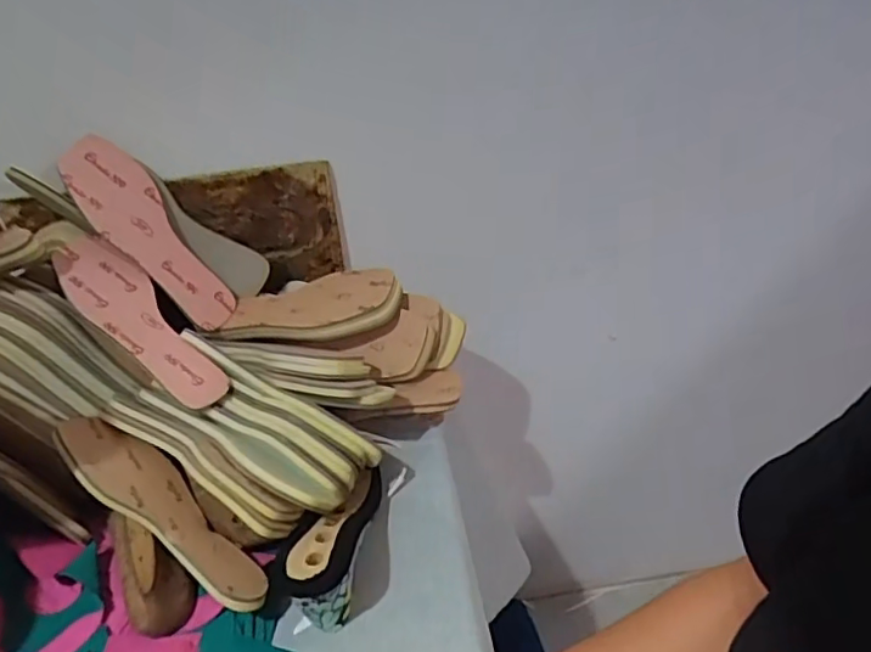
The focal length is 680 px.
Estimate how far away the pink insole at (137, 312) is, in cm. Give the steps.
Endpoints: (64, 245), (219, 400)
Real span ≈ 22.3 cm
Span in pixels = √((219 - 64)² + (400 - 245)²) = 219 px
Depth = focal length · real span / span in pixels = 680 · 22.3 / 219 = 69.2 cm
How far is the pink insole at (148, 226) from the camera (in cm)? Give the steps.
Endpoints: (78, 140), (218, 328)
Real span ≈ 25.2 cm
Span in pixels = √((218 - 78)² + (328 - 140)²) = 234 px
Depth = focal length · real span / span in pixels = 680 · 25.2 / 234 = 73.2 cm
